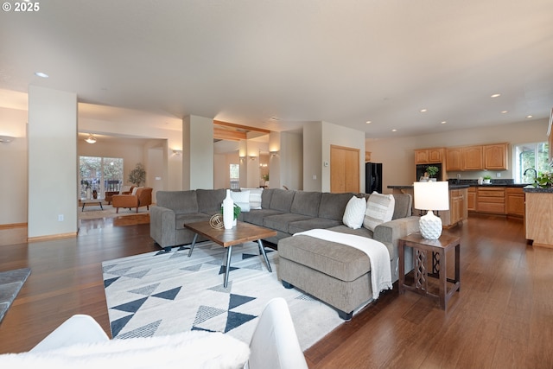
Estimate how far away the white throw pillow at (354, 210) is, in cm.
275.2
